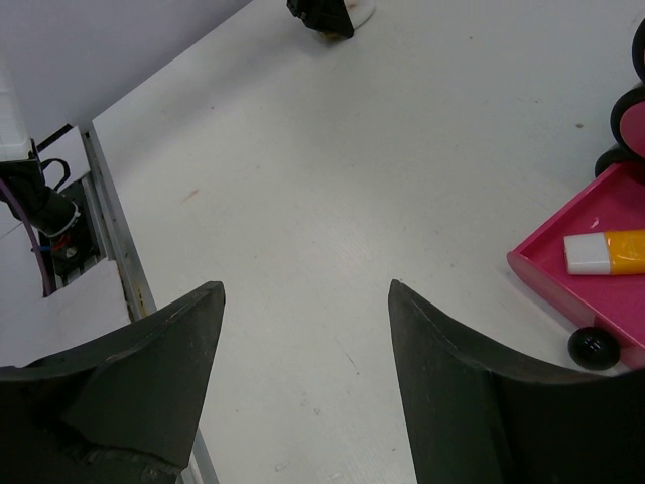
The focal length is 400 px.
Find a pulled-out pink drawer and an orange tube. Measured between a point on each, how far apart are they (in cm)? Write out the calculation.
Pulled-out pink drawer: at (564, 287), depth ≈ 27.9 cm
Orange tube: at (615, 253), depth ≈ 29.3 cm
Offset in the image plane ≈ 5.3 cm
Depth offset = 29.3 - 27.9 = 1.4 cm
Total distance = √(offset in the image plane² + depth offset²) = √(5.3² + 1.4²) = 5.5 cm
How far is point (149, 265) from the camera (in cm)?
51.5
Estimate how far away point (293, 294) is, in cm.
41.3
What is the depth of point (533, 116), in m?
0.42
